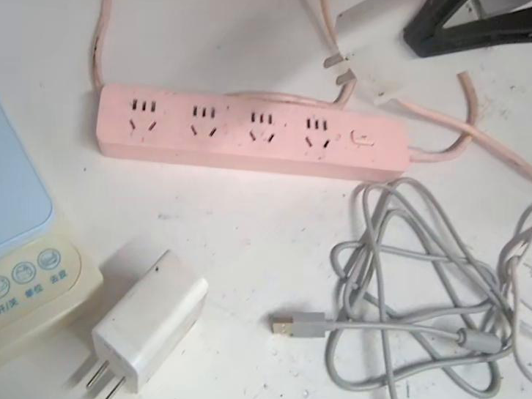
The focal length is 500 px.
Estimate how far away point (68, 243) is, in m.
0.296
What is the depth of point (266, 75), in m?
0.431
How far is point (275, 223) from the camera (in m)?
0.356
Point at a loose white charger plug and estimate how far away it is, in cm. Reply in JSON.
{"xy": [152, 322], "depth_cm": 24.8}
